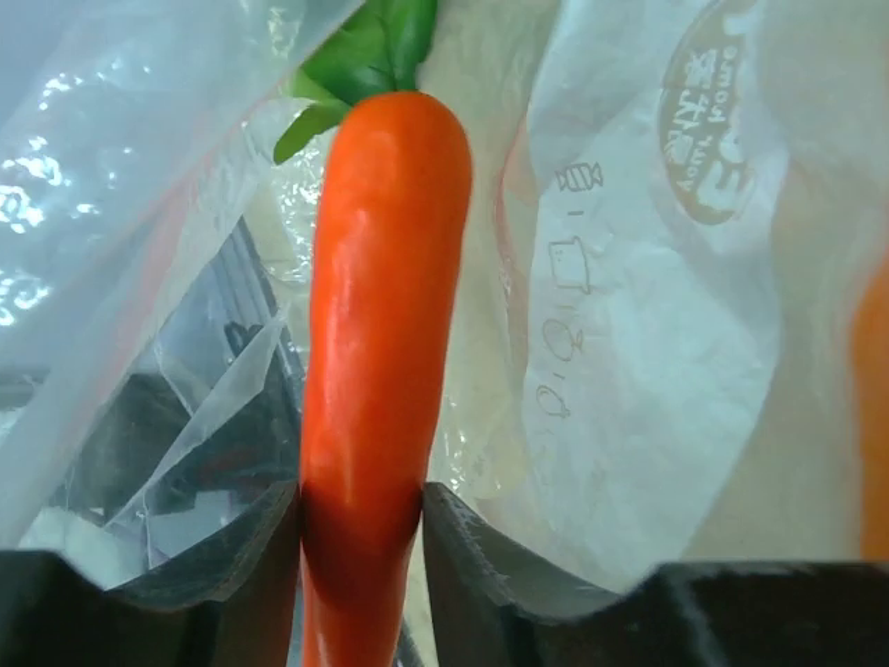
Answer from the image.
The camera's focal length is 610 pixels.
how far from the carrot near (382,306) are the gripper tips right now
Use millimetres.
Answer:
54 millimetres
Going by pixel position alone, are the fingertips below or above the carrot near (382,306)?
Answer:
below
